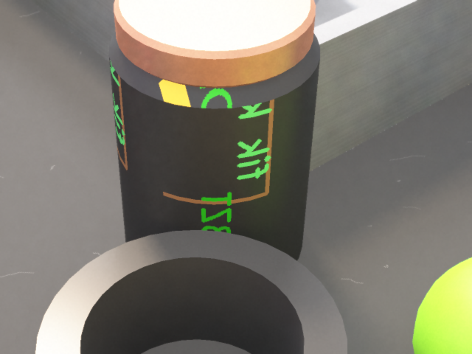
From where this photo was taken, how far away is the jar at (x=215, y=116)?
12 inches.
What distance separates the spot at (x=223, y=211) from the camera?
13 inches.
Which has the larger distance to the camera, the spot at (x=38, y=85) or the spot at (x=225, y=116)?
The spot at (x=38, y=85).
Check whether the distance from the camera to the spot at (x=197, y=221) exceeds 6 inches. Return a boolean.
True
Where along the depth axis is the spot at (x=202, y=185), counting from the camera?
13 inches.
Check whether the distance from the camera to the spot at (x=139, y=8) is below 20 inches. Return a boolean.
True
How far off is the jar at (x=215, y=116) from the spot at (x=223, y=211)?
2 inches.
